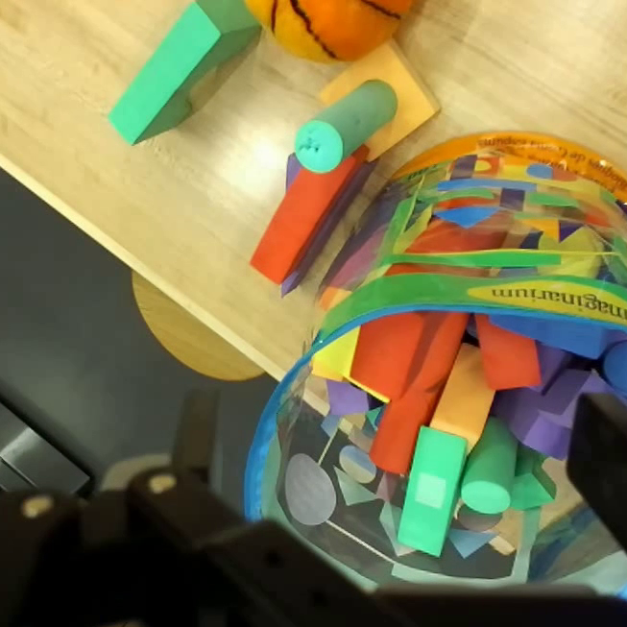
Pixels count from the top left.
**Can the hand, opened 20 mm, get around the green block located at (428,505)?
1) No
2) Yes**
1

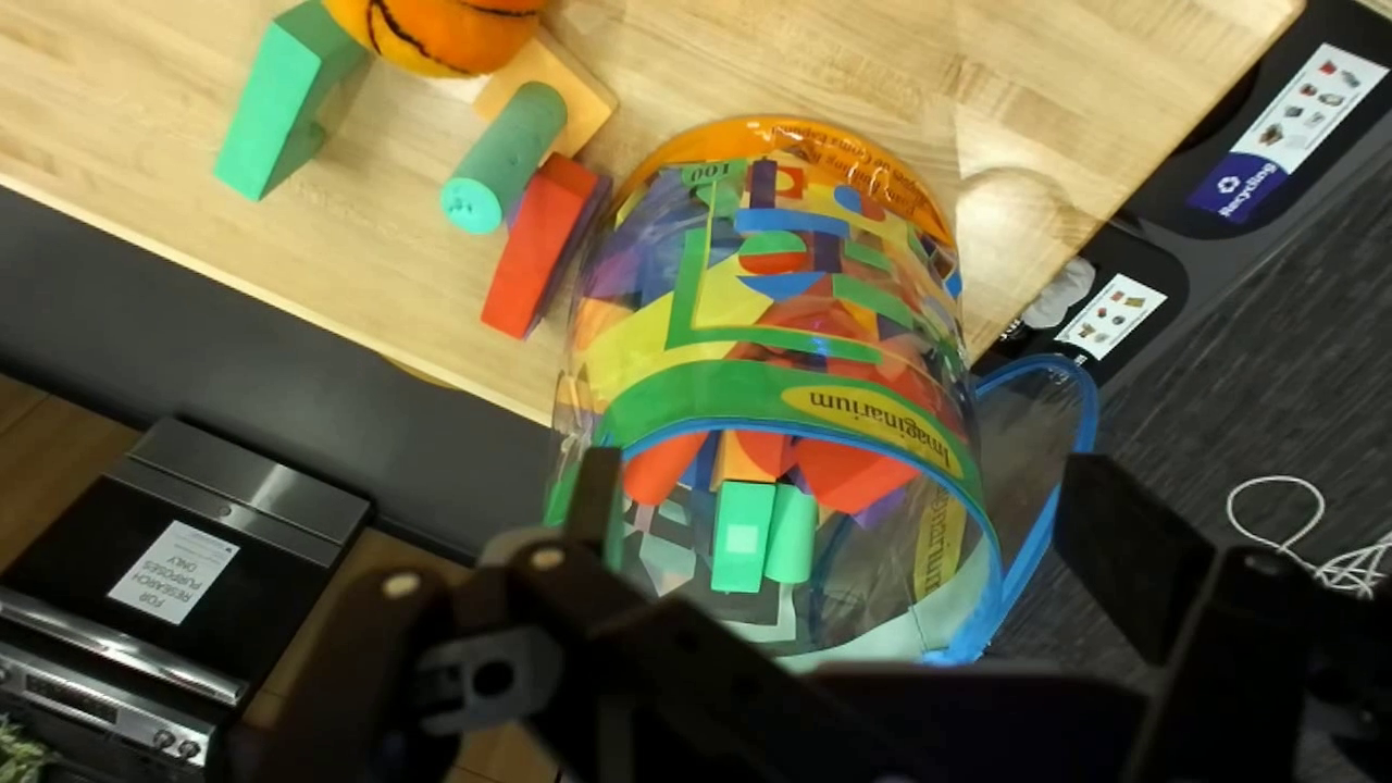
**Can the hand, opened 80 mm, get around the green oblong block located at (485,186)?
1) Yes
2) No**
1

